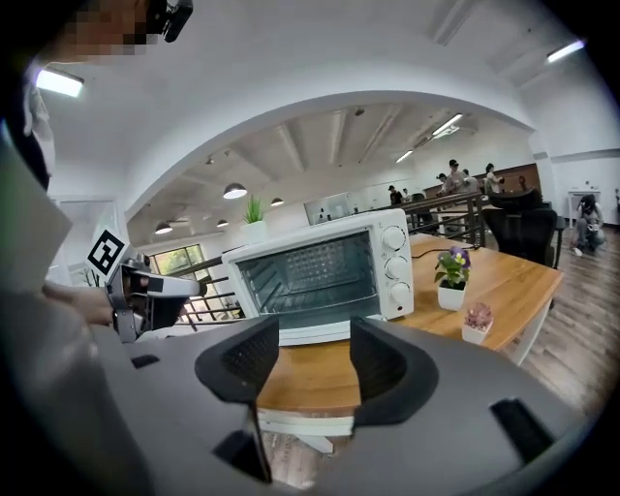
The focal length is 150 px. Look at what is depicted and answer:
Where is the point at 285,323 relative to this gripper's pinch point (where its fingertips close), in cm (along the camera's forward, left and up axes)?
(27.6, 7.2, -16.4)

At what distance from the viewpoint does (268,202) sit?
630.2 centimetres

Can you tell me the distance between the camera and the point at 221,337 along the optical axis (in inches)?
2.18

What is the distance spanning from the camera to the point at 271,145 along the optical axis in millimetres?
3717

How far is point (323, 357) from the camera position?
28.0 cm

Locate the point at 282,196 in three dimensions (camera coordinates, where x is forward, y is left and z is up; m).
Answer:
(6.162, 1.360, 2.196)

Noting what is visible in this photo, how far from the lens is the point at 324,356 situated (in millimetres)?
283

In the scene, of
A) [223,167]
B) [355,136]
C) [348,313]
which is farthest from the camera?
[355,136]

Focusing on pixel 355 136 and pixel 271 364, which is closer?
pixel 271 364

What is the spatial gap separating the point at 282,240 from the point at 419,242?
96.7 cm

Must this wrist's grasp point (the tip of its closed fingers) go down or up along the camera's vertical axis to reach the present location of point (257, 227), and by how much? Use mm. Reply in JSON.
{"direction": "up", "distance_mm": 97}

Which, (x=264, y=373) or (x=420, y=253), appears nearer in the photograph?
(x=264, y=373)

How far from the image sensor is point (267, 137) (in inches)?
129.39

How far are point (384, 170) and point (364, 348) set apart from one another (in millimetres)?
6897

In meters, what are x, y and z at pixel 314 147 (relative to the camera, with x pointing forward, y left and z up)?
(4.473, -0.032, 3.378)

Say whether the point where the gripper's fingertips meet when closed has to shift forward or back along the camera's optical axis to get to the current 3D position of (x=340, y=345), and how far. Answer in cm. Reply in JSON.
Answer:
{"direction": "forward", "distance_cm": 19.8}

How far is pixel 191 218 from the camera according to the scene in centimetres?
468.9

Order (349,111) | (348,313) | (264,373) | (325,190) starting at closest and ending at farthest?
(264,373) < (348,313) < (349,111) < (325,190)

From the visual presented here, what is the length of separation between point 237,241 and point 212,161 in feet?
13.060

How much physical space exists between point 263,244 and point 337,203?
20.759 ft

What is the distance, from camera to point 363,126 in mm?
3549

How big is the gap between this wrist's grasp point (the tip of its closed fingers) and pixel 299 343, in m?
0.281

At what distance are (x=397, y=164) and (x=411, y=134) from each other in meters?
1.489

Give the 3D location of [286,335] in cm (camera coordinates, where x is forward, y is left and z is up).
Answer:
(34.6, 7.1, -23.5)

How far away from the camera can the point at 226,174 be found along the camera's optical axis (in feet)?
12.944

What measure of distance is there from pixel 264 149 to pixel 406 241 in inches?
189.11

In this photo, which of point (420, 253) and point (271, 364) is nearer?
point (271, 364)
